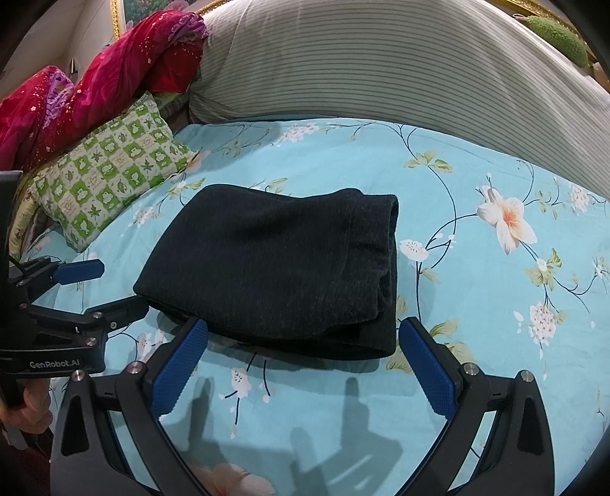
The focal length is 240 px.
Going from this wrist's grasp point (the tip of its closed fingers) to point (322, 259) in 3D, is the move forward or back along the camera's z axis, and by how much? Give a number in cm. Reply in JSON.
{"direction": "forward", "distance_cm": 3.2}

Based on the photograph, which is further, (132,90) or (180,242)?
(132,90)

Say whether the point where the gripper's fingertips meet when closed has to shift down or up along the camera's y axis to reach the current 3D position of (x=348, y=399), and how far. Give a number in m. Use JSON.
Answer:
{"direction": "down", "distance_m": 0.067}

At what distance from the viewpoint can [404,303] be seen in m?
0.183

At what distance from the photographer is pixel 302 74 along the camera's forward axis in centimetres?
34.4

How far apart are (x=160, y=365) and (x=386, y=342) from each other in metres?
0.124

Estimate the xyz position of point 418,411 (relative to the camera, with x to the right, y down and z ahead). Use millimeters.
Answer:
(81, 112, 124)

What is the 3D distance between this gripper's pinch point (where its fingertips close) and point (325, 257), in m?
0.048

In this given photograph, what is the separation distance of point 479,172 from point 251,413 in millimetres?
396

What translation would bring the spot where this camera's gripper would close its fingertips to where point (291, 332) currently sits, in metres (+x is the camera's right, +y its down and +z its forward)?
(-0.008, 0.012, 0.009)

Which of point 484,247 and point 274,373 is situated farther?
point 484,247

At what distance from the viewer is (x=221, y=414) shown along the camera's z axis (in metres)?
0.139

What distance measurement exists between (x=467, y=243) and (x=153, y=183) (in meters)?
0.505

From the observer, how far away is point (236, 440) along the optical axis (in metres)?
0.125

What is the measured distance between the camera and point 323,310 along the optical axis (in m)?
0.132

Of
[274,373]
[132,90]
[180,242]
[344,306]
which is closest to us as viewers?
[344,306]

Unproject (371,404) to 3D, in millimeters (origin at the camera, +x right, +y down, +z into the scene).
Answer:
(48, 106, 135)

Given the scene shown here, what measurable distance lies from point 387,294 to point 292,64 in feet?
1.415

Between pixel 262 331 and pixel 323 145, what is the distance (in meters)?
0.297

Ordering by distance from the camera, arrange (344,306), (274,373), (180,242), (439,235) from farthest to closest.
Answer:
(439,235)
(180,242)
(274,373)
(344,306)

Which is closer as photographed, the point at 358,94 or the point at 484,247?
the point at 484,247

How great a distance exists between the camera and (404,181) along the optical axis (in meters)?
0.272

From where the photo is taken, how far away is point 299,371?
0.525 ft

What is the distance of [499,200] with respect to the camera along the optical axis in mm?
234

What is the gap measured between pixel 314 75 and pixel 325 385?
459 millimetres

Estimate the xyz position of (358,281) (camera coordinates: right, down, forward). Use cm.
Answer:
(3.2, 1.6, 13.1)

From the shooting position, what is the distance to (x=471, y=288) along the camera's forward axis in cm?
18.0
